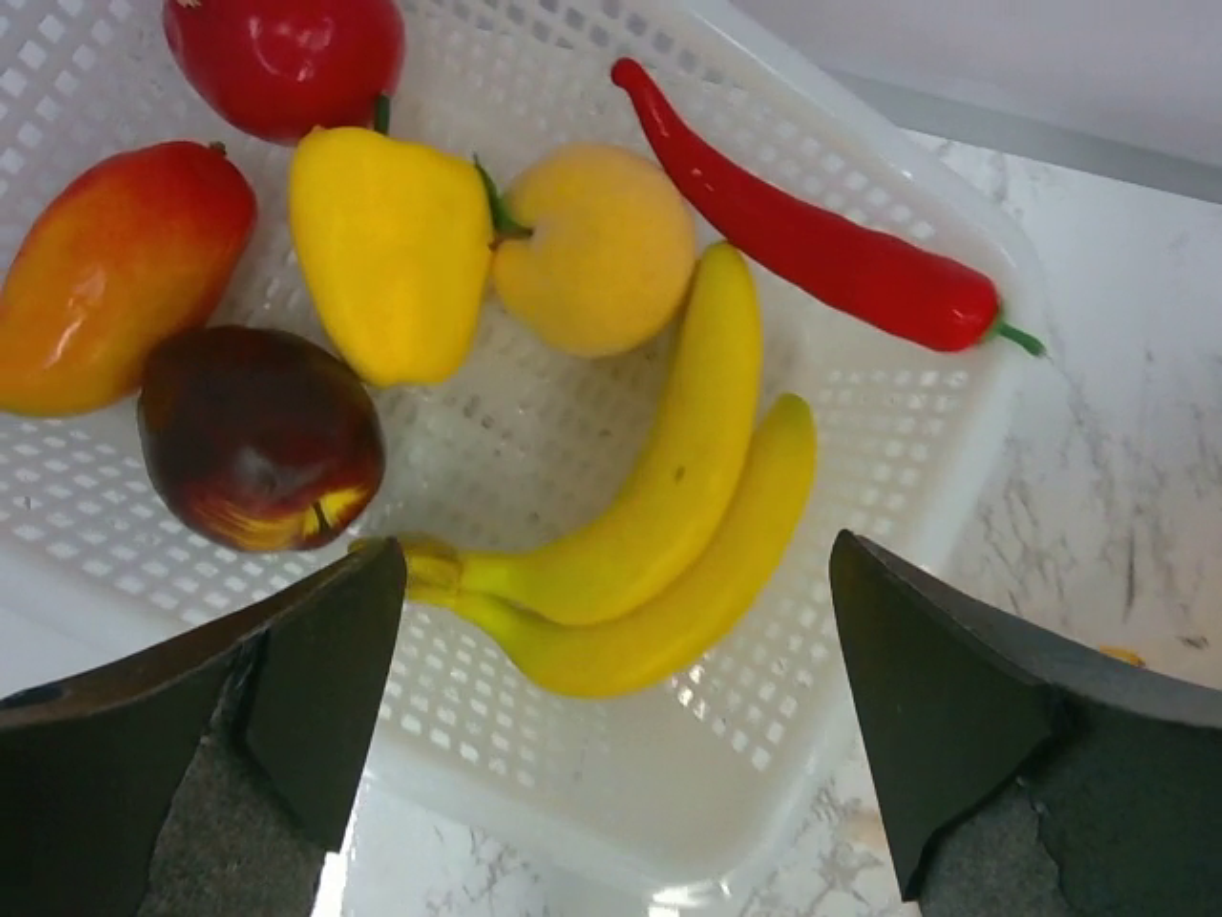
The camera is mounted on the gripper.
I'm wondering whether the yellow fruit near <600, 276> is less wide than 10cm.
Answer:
Yep
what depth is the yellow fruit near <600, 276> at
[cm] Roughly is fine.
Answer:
26
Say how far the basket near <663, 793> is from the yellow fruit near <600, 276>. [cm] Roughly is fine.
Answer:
18
